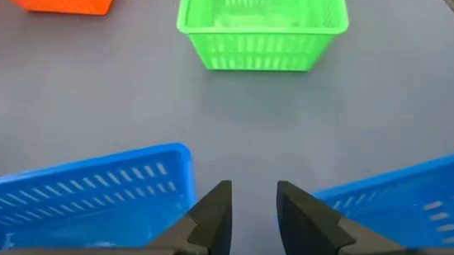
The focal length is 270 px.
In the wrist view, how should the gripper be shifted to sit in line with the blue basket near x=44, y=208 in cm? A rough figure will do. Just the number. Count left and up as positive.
(13, -4)
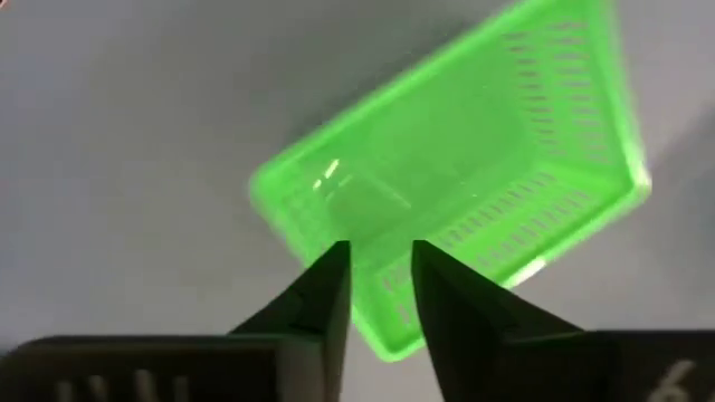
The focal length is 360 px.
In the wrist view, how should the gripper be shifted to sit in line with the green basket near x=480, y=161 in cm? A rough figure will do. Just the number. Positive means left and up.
(-6, 0)
